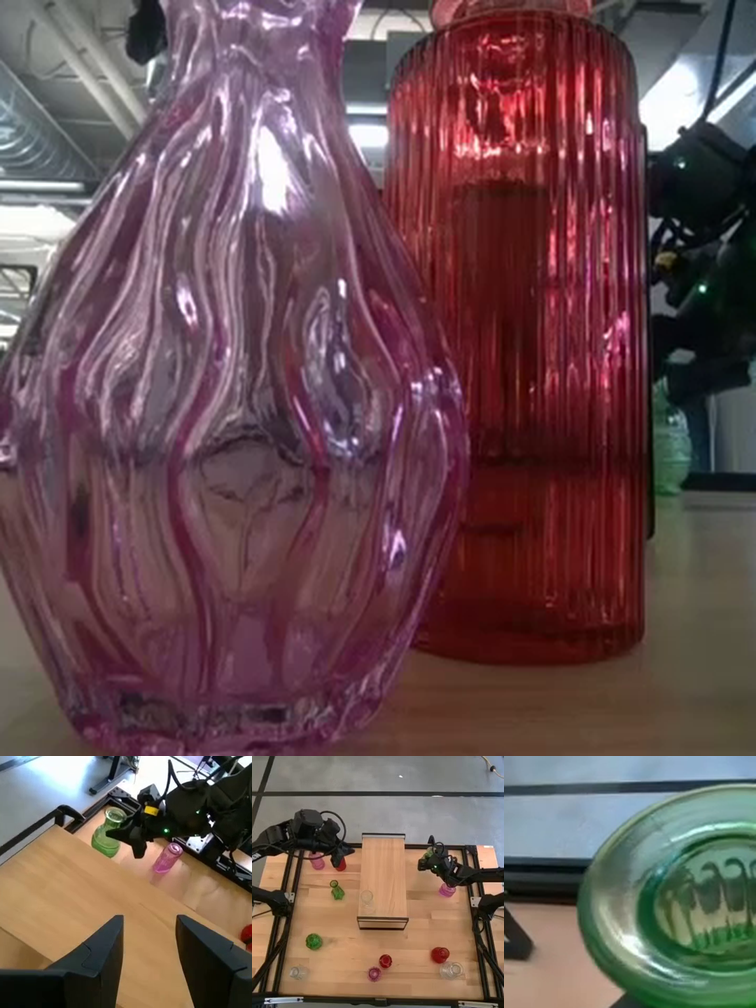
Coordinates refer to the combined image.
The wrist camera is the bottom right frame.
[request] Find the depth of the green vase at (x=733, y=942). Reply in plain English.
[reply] The green vase at (x=733, y=942) sits 91 millimeters from the camera.
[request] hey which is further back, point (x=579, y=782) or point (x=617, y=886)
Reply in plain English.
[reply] Between point (x=579, y=782) and point (x=617, y=886), the object deeper in the scene is point (x=579, y=782).
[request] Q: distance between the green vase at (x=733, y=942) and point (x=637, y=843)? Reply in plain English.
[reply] The vector from the green vase at (x=733, y=942) to point (x=637, y=843) has a length of 29 millimeters.
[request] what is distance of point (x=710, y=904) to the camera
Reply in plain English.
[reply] The distance between the lens and point (x=710, y=904) is 91 millimeters.
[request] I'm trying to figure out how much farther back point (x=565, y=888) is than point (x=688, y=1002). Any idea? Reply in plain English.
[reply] With point (x=688, y=1002) set to zero depth, point (x=565, y=888) sits at 180 millimeters.
